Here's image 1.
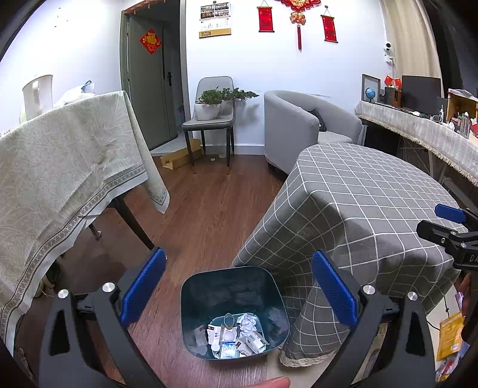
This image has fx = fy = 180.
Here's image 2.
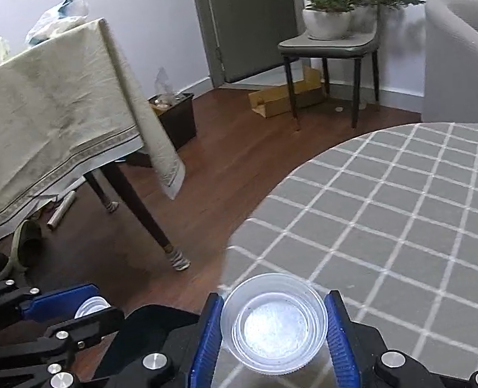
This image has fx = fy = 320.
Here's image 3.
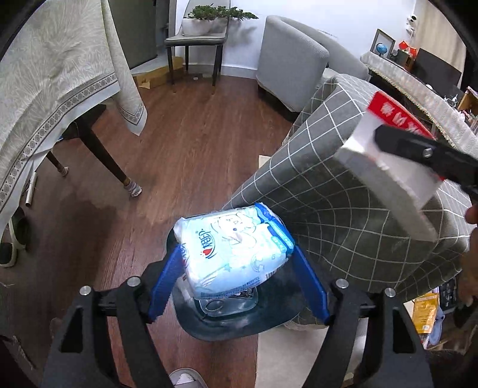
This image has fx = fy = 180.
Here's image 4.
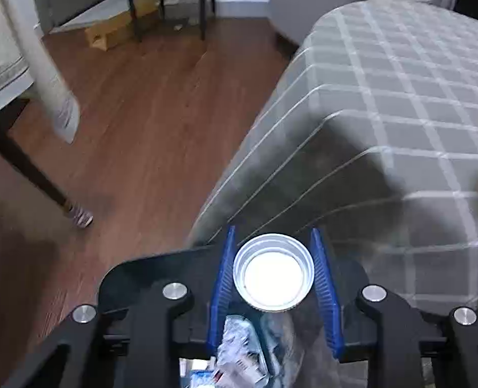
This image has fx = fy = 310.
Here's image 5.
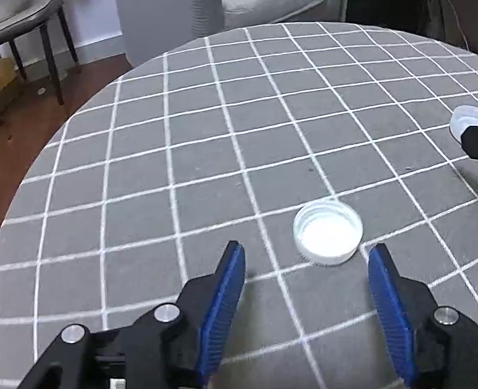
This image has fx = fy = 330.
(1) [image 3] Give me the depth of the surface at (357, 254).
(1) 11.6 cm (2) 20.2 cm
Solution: 2
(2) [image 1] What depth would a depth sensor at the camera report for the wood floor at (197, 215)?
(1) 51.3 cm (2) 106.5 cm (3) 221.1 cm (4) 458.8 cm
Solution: 2
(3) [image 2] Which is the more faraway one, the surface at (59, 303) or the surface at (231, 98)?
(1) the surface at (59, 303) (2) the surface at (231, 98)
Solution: 2
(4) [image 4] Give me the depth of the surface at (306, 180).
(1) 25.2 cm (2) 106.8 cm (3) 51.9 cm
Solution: 1
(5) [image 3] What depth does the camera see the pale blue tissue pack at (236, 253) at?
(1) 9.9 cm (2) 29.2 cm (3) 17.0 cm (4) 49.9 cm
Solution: 1
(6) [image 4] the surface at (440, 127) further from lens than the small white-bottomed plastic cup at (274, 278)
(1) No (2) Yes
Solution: 2
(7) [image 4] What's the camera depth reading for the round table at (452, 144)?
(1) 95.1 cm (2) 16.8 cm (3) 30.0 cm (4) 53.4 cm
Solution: 2
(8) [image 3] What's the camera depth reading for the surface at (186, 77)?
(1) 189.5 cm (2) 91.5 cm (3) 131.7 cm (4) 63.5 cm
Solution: 3
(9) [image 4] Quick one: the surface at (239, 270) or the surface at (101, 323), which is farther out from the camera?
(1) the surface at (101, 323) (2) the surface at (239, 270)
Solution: 2
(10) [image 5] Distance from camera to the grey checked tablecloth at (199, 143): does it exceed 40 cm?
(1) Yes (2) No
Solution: 2
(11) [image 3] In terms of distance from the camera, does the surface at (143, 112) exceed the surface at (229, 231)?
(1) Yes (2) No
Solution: 1
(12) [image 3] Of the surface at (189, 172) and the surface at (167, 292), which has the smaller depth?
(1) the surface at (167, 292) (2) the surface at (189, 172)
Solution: 1
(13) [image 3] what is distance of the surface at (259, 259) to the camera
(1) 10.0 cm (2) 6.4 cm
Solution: 1
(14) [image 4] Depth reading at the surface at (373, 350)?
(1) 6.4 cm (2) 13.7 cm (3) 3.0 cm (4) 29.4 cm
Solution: 1
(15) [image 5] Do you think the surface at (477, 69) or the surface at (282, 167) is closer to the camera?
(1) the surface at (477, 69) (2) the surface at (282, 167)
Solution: 2
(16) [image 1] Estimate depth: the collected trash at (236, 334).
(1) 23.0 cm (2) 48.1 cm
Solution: 2
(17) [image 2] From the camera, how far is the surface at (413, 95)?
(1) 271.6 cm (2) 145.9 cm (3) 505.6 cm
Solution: 2
